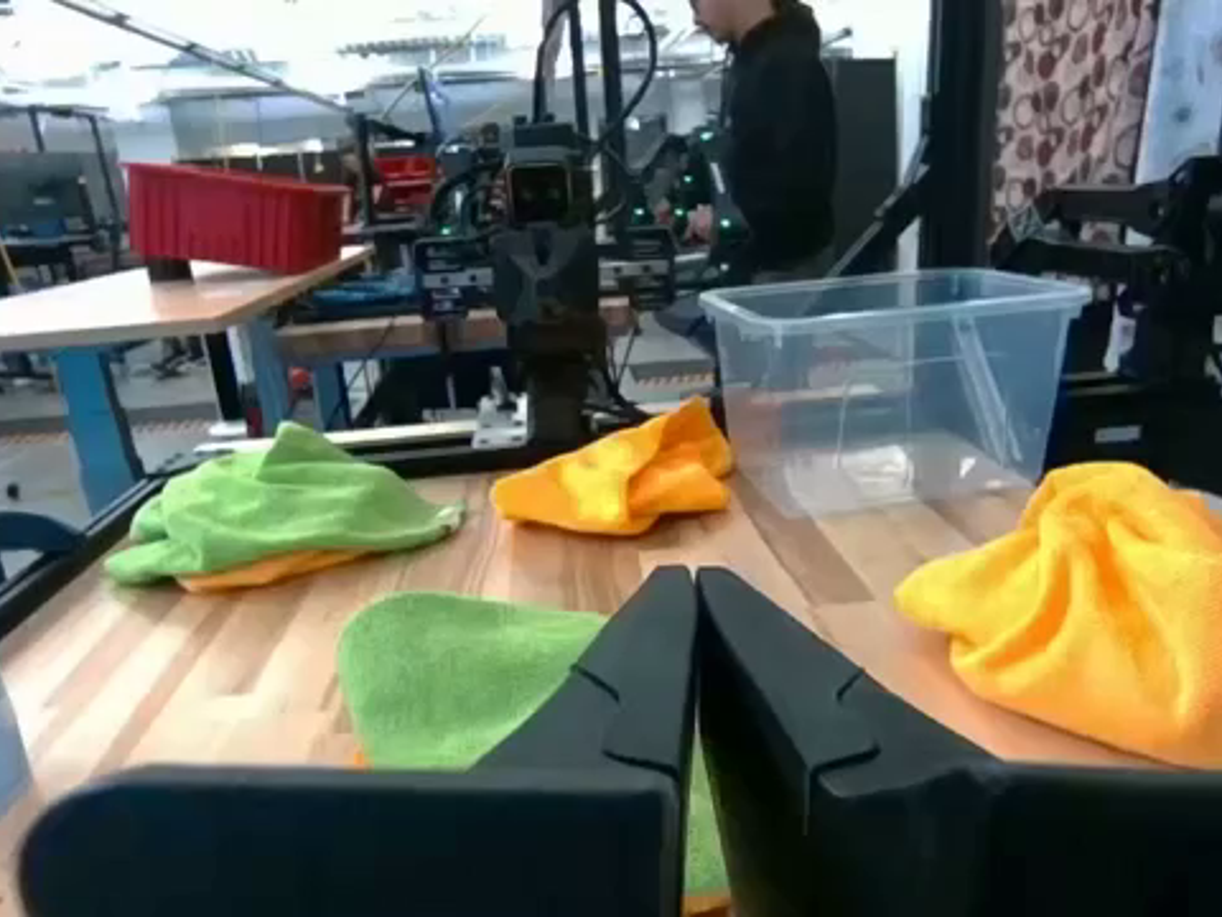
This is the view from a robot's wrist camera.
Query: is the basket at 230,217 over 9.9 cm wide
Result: Yes.
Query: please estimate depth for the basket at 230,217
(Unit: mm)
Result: Roughly 1906 mm.
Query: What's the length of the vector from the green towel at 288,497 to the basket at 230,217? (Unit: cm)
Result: Roughly 159.3 cm.
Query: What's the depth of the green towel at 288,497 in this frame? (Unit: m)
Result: Roughly 0.593 m.
